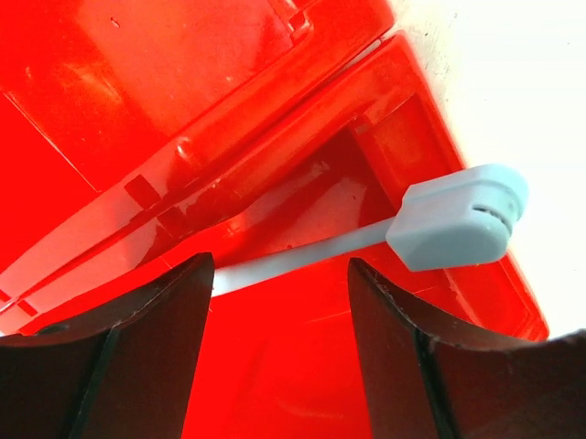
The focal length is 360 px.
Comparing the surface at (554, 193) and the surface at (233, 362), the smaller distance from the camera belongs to the surface at (554, 193).
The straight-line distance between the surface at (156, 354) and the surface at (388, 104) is 0.09 metres.
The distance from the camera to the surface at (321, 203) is 0.16 metres.
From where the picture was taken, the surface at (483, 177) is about 0.08 metres away.
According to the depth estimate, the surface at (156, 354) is 0.09 metres from the camera.
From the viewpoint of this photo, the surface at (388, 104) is 0.09 metres away.
